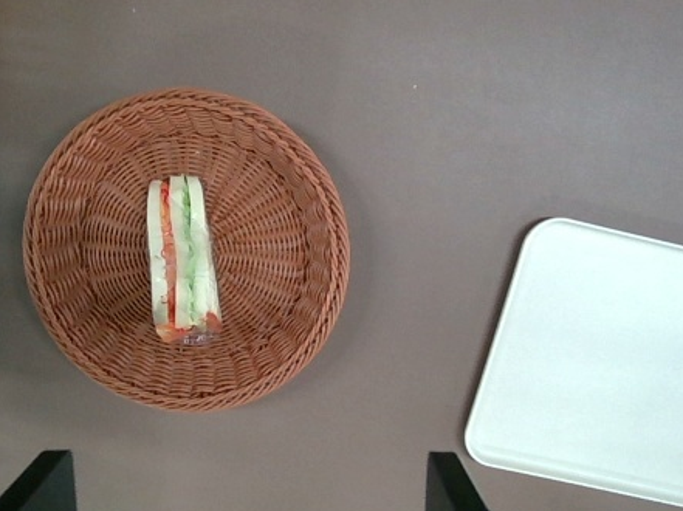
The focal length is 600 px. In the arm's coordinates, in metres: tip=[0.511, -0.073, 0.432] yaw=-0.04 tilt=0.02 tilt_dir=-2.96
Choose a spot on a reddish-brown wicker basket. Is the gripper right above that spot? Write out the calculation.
Reddish-brown wicker basket: at (273, 202)
Spot straight below the gripper: (295, 248)
Error right in the picture ~ -0.020 m
Error up in the picture ~ 0.044 m
Picture right, in the arm's axes = (cos(yaw), sin(yaw)) = (cos(-0.04), sin(-0.04)) = (0.999, -0.040)
Picture up, in the arm's axes = (-sin(yaw), cos(yaw)) = (0.040, 0.999)
Move = error right * picture right + error up * picture up = -0.020 * (0.999, -0.040) + 0.044 * (0.040, 0.999) = (-0.018, 0.045) m
Goal = tip + move = (0.511, -0.073) + (-0.018, 0.045) = (0.493, -0.028) m
Length of the move = sqrt((-0.018)**2 + 0.045**2) = 0.048 m
Lined up (within 0.02 m)? 0.048 >= 0.02, so no
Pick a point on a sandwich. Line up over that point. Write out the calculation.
Sandwich: at (183, 279)
Spot straight below the gripper: (295, 248)
Error right in the picture ~ -0.090 m
Error up in the picture ~ -0.013 m
Picture right, in the arm's axes = (cos(yaw), sin(yaw)) = (cos(-0.04), sin(-0.04)) = (0.999, -0.040)
Picture up, in the arm's axes = (-sin(yaw), cos(yaw)) = (0.040, 0.999)
Move = error right * picture right + error up * picture up = -0.090 * (0.999, -0.040) + (-0.013) * (0.040, 0.999) = (-0.090, -0.009) m
Goal = tip + move = (0.511, -0.073) + (-0.090, -0.009) = (0.421, -0.082) m
Length of the move = sqrt((-0.090)**2 + (-0.009)**2) = 0.090 m
Already lined up (within 0.02 m)? 0.090 >= 0.02, so no
